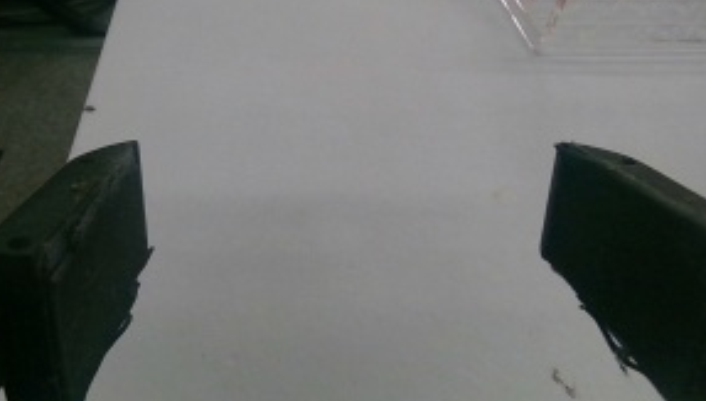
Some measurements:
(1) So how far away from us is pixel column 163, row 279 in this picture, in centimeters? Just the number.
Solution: 16.1
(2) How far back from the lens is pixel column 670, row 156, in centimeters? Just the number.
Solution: 22.3
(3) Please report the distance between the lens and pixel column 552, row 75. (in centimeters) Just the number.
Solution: 25.0
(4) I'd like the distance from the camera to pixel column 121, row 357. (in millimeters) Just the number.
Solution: 144
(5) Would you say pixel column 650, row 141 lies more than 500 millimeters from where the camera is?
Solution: nope
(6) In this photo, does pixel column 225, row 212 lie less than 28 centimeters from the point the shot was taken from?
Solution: yep
